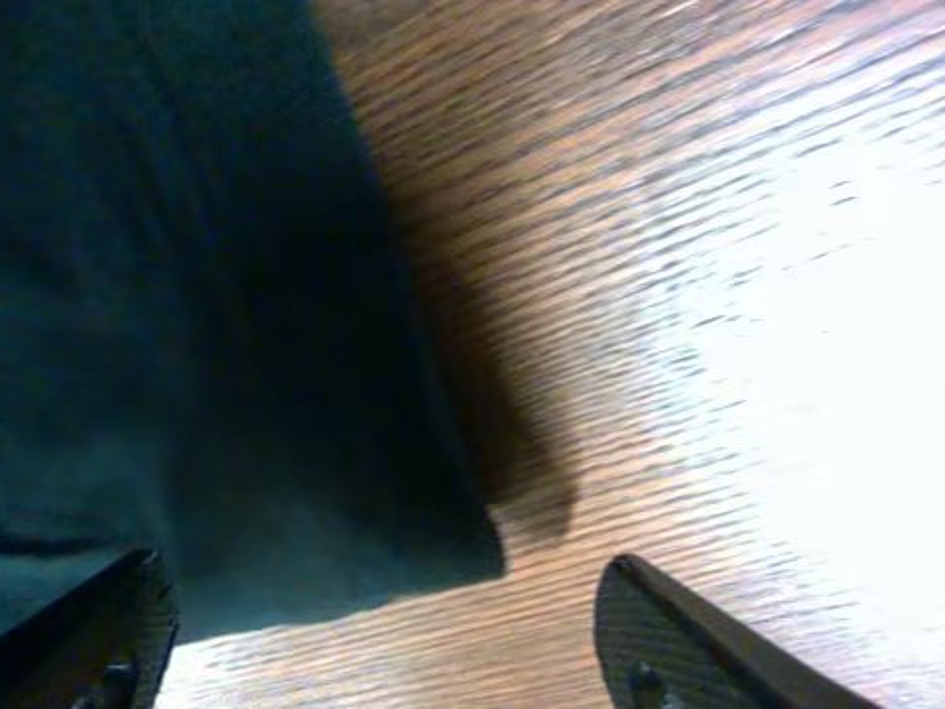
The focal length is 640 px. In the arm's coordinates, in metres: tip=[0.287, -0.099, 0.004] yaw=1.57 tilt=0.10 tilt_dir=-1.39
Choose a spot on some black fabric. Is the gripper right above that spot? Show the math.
Black fabric: at (93, 353)
Spot straight below the gripper: (389, 530)
Offset right in the picture ≈ -0.045 m
Offset up in the picture ≈ 0.030 m
Picture right, in the arm's axes = (cos(yaw), sin(yaw)) = (cos(1.57), sin(1.57)) = (0.001, 1.000)
Picture up, in the arm's axes = (-sin(yaw), cos(yaw)) = (-1.000, 0.001)
Move = offset right * picture right + offset up * picture up = -0.045 * (0.001, 1.000) + 0.030 * (-1.000, 0.001) = (-0.030, -0.045) m
Goal = tip + move = (0.287, -0.099) + (-0.030, -0.045) = (0.257, -0.144) m
Distance to move = sqrt((-0.030)^2 + (-0.045)^2) = 0.054 m
Lined up (within 0.02 m)? 0.054 >= 0.02, so no
